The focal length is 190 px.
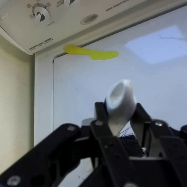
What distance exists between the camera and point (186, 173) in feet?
0.254

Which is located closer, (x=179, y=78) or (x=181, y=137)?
(x=181, y=137)

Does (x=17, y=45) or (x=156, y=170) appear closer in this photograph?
(x=156, y=170)

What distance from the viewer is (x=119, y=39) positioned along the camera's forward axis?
0.415m

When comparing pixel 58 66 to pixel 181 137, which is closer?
pixel 181 137

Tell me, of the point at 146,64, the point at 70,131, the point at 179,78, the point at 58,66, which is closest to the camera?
the point at 70,131

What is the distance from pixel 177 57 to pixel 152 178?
0.970 ft

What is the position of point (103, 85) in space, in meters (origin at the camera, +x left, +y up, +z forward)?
(-0.022, 0.019, 0.421)

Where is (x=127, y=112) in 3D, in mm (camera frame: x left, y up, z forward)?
(-28, -16, 162)

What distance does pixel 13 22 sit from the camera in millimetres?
486

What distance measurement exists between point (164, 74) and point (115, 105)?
0.219 meters

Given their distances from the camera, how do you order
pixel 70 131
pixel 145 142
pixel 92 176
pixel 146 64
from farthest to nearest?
1. pixel 146 64
2. pixel 145 142
3. pixel 70 131
4. pixel 92 176

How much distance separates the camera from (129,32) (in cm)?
40.3

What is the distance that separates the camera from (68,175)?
0.452 meters

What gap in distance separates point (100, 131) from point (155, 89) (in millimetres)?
259

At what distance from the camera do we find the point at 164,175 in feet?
0.285

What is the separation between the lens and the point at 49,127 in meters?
0.521

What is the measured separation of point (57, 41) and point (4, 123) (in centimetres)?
29.4

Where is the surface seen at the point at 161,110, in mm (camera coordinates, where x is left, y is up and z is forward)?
(-117, -30, 339)

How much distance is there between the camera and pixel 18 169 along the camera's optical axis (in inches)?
3.30

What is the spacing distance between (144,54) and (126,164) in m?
0.323

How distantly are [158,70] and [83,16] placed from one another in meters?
0.200

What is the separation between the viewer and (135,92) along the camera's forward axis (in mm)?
373
